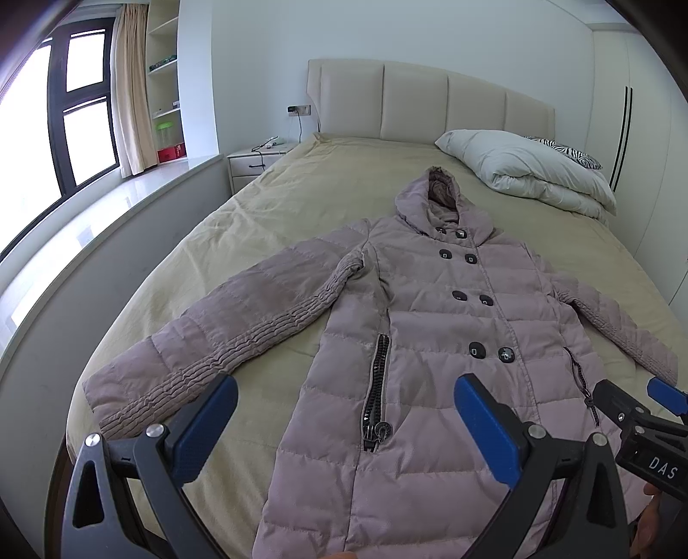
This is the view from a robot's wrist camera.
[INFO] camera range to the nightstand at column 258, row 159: 1.512 metres
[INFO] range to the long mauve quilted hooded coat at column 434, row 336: 0.321 metres
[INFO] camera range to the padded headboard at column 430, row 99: 1.241 metres
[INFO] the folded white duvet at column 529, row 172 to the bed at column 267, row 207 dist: 0.988 metres
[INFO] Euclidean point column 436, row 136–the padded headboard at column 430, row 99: 0.262 metres
